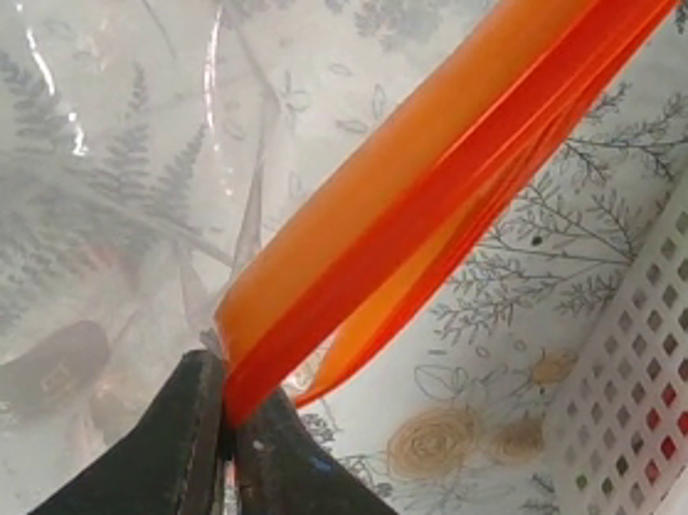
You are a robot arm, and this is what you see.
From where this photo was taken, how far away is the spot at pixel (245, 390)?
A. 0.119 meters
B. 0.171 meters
A
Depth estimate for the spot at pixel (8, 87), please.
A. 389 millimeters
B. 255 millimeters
B
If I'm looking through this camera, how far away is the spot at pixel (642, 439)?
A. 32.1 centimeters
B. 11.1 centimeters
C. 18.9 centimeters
A
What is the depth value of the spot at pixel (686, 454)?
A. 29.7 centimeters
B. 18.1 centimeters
A
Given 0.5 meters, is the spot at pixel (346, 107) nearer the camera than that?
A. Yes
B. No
A
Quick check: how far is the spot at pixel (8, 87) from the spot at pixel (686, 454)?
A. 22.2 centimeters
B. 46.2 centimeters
A
